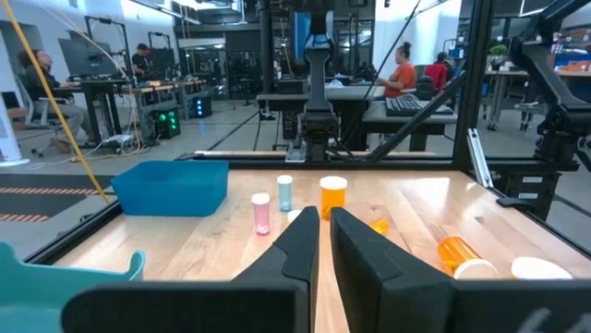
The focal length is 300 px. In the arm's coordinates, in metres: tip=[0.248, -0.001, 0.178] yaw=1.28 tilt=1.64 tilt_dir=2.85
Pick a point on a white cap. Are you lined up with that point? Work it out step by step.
White cap: at (333, 183)
Where the gripper would land, going straight down: below the picture
Error right in the picture ≈ 0.046 m
Error up in the picture ≈ 0.371 m
Picture right, in the arm's axes = (cos(yaw), sin(yaw)) = (cos(1.28), sin(1.28)) = (0.287, 0.958)
Picture up, in the arm's axes = (-sin(yaw), cos(yaw)) = (-0.958, 0.287)
Move = error right · picture right + error up · picture up = 0.046 · (0.287, 0.958) + 0.371 · (-0.958, 0.287) = (-0.342, 0.151) m
Goal = tip + move = (0.248, -0.001) + (-0.342, 0.151) = (-0.094, 0.150) m
Length of the move = √((-0.342)² + 0.151²) = 0.374 m
Lined up (within 0.02 m)? 0.374 ≥ 0.02, so no
